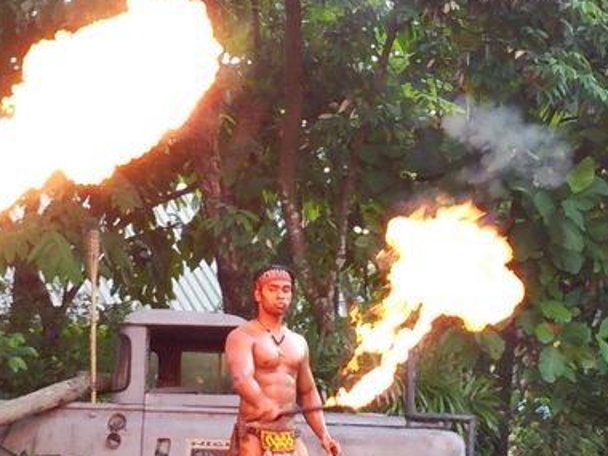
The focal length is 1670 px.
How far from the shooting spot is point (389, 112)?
45.1ft

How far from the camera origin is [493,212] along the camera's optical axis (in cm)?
1337

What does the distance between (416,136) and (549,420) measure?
2.65 metres

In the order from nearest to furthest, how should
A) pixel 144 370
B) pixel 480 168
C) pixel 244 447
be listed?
1. pixel 244 447
2. pixel 144 370
3. pixel 480 168

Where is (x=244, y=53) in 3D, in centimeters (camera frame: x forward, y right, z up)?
(1391, -50, 146)

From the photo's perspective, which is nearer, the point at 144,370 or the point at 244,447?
the point at 244,447

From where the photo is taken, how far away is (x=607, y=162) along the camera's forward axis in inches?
550

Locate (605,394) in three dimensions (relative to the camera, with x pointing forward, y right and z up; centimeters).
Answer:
(1405, 252, -139)

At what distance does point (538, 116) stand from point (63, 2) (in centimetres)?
385

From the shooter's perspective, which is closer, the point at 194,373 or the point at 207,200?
the point at 194,373

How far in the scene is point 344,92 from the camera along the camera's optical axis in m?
14.0

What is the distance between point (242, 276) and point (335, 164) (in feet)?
4.10

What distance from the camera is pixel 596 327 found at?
13861 millimetres

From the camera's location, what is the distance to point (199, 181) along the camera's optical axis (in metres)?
13.9

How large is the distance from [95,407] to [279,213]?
4083mm

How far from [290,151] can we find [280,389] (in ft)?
14.9

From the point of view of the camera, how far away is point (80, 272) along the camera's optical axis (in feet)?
40.9

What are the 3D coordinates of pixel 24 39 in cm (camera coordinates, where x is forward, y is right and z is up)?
(1318, -222, 150)

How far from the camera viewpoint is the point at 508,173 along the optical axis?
521 inches

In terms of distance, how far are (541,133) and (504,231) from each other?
0.83 m

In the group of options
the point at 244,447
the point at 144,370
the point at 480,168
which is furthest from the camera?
the point at 480,168

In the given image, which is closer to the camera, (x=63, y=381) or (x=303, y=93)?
(x=63, y=381)

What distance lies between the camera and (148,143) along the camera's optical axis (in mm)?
10542
